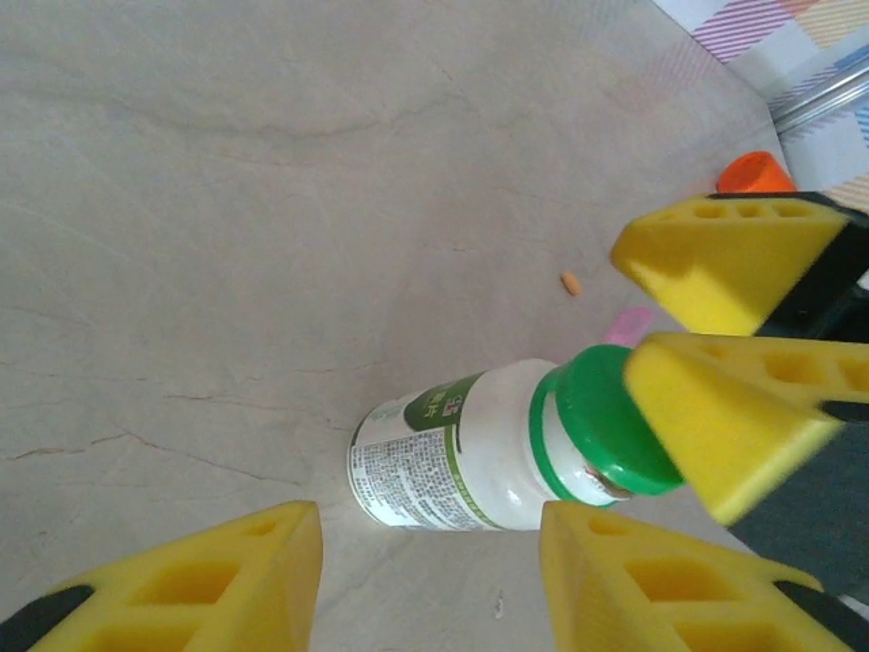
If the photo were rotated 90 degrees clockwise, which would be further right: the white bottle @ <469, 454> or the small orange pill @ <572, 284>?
the small orange pill

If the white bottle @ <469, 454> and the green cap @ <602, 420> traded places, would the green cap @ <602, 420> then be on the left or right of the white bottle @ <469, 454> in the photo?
left

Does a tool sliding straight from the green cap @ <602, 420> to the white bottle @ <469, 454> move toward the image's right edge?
no

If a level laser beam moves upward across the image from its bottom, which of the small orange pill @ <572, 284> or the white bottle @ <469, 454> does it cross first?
the white bottle

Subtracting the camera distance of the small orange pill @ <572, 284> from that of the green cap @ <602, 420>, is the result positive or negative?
negative

